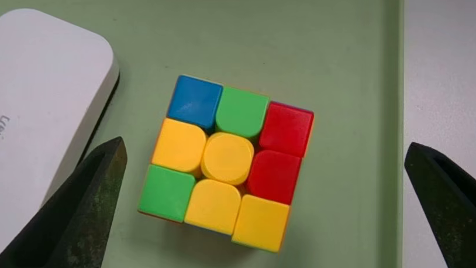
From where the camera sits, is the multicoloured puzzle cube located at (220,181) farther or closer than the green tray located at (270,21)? Closer
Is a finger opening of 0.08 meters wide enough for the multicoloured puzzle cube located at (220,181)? Yes
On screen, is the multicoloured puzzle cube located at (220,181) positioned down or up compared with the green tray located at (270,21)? Down
